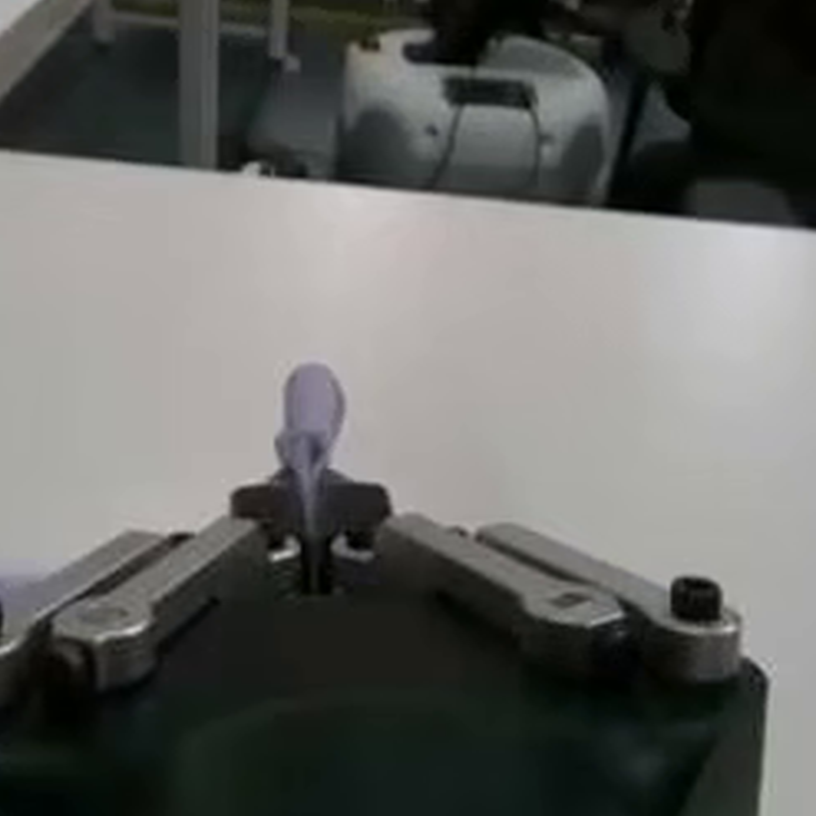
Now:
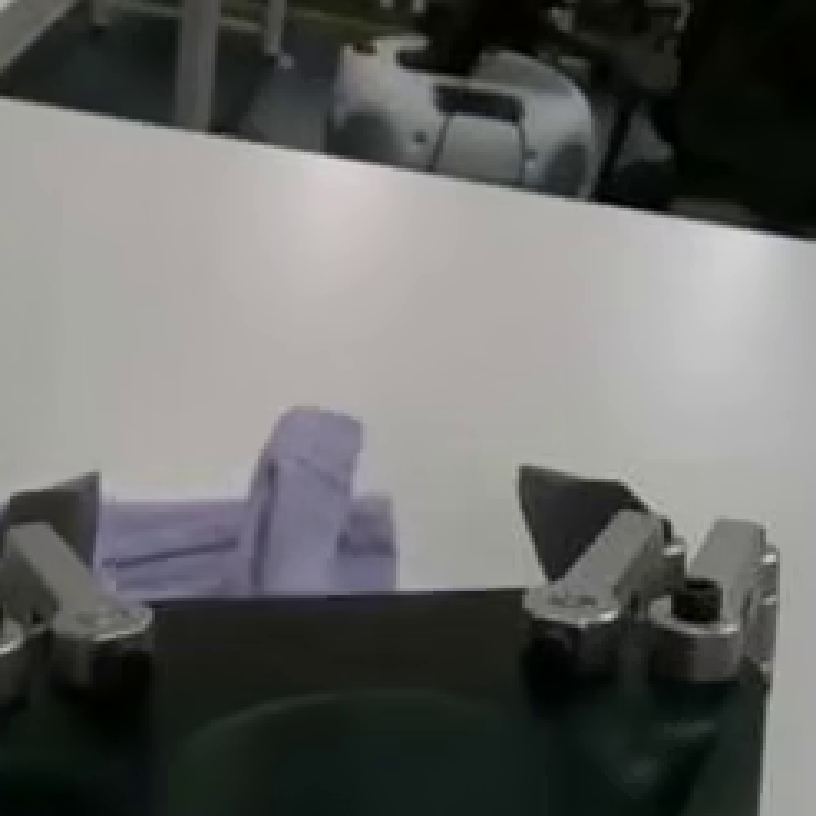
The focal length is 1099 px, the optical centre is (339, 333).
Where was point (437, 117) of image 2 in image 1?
[448, 109]
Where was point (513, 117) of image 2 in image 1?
[525, 103]
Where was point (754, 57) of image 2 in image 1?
[769, 27]
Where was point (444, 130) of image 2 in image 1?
[455, 122]
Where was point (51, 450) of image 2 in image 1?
[33, 549]
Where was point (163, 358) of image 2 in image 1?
[153, 430]
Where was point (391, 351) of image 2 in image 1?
[398, 401]
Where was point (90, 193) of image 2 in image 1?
[73, 247]
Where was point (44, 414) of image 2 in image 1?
[26, 507]
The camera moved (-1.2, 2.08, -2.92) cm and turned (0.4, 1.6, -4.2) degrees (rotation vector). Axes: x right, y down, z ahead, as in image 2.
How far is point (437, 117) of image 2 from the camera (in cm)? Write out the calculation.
Same point in image 1: (448, 109)
Lens distortion: small
With the camera's turn undone = (448, 109) rotated by (-0.4, -1.6, 4.2) degrees = (433, 125)
Shift in y = 125 − 117 = 8 px, too small to triangulate
Estimated depth ≈ 216.5 cm
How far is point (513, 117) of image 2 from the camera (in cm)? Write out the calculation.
Same point in image 1: (525, 103)
Lens distortion: small
With the camera's turn undone = (525, 103) rotated by (-0.4, -1.6, 4.2) degrees = (509, 125)
Shift in y = 125 − 117 = 8 px, too small to triangulate
Estimated depth ≈ 219.3 cm
